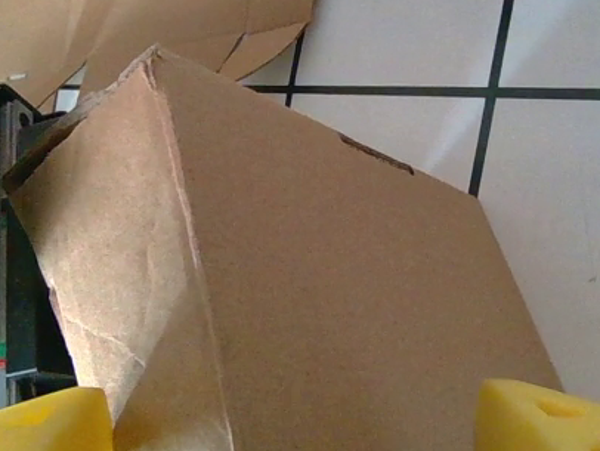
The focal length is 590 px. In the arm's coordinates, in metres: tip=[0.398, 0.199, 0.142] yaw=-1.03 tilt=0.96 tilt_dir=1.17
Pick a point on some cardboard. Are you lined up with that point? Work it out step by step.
Cardboard: pixel (288, 308)
Where the gripper would land if lowered straight down: (290, 415)
Offset right in the image ~ 0.001 m
Offset up in the image ~ 0.017 m
Image right, in the arm's axes = (cos(yaw), sin(yaw)) = (cos(-1.03), sin(-1.03)) = (0.515, -0.857)
Image up, in the arm's axes = (-sin(yaw), cos(yaw)) = (0.857, 0.515)
Move = offset right * image right + offset up * image up = 0.001 * (0.515, -0.857) + 0.017 * (0.857, 0.515) = (0.015, 0.008) m
Target = tip + move = (0.398, 0.199) + (0.015, 0.008) = (0.413, 0.207) m
Distance to move = sqrt(0.015**2 + 0.008**2) = 0.017 m
Lined up (within 0.02 m)? 0.017 < 0.02, so yes
